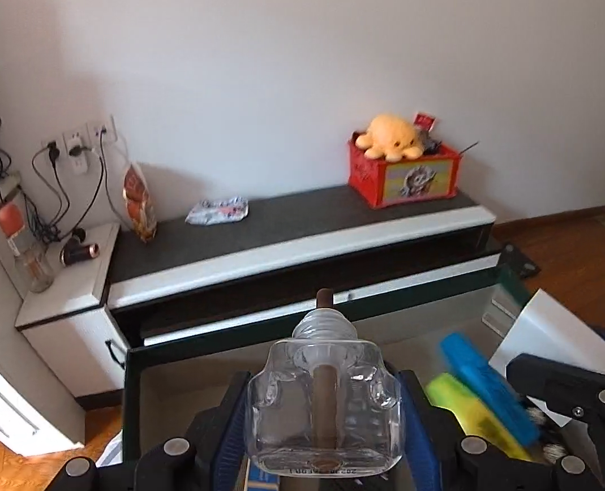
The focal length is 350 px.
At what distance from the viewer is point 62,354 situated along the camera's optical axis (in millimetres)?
791

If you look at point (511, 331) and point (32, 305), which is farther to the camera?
point (32, 305)

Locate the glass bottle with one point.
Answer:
(324, 409)

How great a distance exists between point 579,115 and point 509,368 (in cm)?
203.7

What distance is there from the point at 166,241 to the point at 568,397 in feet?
3.364

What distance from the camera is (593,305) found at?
46.84 inches

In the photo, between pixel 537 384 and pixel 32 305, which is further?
pixel 32 305

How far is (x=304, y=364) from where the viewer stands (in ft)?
0.356

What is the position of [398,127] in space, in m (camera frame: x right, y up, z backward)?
(0.279, 0.358, -0.972)

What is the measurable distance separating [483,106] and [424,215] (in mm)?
631

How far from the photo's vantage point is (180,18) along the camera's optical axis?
0.794 metres

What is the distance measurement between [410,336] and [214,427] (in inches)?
8.00

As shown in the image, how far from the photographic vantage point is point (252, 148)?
108.1 cm

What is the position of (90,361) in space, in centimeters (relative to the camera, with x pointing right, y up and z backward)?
(-62.3, -31.5, -83.8)

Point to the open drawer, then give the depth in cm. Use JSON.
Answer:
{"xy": [171, 370], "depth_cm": 20.7}

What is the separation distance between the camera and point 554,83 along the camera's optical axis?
122.1 cm

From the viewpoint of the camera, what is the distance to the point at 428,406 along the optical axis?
0.291 feet

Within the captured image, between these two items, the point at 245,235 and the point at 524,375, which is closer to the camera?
the point at 524,375

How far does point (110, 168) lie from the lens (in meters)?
0.953
